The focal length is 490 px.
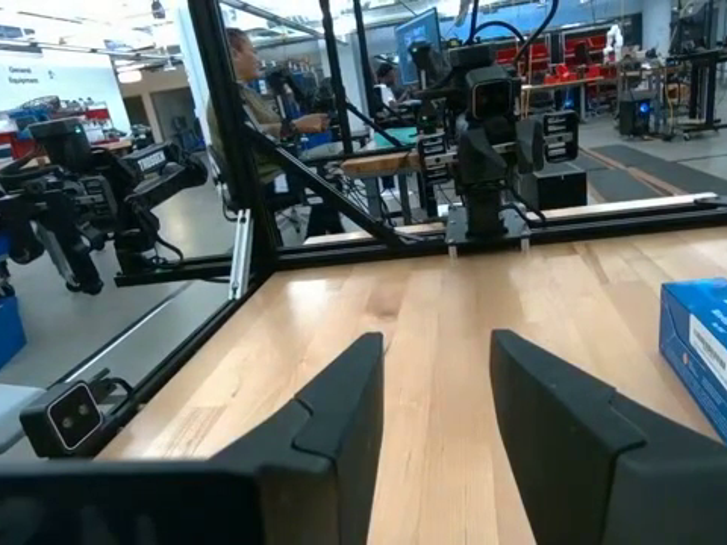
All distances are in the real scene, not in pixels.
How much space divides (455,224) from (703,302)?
47.2cm

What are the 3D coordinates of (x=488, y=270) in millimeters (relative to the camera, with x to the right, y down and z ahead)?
(173, -3, 665)

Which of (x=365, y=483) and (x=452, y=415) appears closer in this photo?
(x=365, y=483)

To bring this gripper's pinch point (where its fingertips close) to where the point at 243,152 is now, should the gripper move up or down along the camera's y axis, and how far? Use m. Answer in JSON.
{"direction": "up", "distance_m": 0.202}

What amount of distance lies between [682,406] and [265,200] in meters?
0.64

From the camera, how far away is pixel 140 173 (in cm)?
86.3

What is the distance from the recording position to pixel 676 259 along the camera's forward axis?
58.6 centimetres

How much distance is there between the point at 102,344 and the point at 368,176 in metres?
1.89

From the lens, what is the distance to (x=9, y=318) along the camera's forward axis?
2.97m

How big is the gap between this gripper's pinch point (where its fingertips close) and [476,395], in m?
0.32

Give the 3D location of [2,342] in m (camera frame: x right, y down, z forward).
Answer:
(-2.003, 0.392, 2.842)

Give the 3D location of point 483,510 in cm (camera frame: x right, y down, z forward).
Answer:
(7.3, 14.3, 29.0)

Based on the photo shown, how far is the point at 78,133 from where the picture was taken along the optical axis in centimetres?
78.6

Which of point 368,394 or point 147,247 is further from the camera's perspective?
point 147,247

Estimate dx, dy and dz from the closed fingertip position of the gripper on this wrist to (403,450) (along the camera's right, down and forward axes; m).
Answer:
(0.012, 0.113, 0.250)

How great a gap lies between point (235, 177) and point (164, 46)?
527.0 centimetres

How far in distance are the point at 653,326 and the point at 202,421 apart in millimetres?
433

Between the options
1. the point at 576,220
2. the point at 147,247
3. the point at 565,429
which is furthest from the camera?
the point at 147,247

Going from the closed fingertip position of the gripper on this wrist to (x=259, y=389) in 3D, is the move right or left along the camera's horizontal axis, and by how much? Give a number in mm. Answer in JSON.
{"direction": "left", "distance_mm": 117}

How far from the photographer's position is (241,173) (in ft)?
2.53

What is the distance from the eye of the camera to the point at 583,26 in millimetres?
5112

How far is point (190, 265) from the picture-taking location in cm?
88.2

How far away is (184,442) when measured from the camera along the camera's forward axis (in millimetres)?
422

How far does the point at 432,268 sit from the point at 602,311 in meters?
0.26

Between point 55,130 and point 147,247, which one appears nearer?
point 55,130

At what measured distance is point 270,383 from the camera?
49.0 centimetres

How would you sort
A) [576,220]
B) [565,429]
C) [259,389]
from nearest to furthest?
[565,429] → [259,389] → [576,220]
